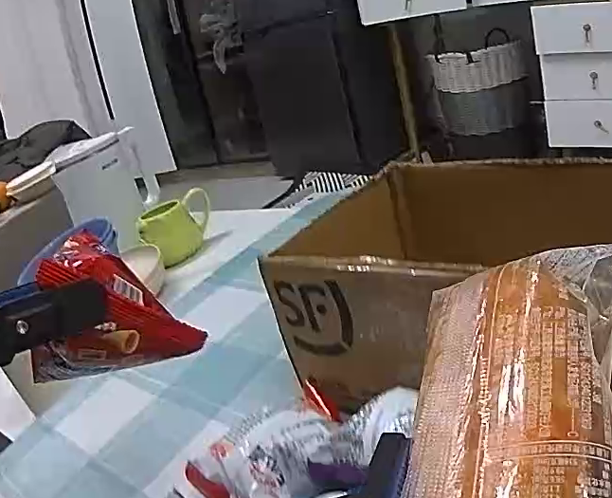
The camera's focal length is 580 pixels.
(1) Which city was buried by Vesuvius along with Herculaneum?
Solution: Pompeii was buried along with Herculaneum in AD 79.
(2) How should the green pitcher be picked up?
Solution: Gently, by its handle.
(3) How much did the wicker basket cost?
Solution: Can't tell from the photo.
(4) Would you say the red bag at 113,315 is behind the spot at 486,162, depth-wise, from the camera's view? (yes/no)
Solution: no
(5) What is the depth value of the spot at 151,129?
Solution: 135.3 in
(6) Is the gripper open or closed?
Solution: Open, with its jaws apart.
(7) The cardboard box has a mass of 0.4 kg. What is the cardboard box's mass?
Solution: The cardboard box's mass is 0.4 kg.
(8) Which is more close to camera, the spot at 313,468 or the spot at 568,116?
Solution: the spot at 313,468
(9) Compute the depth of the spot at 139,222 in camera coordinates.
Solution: 40.8 in
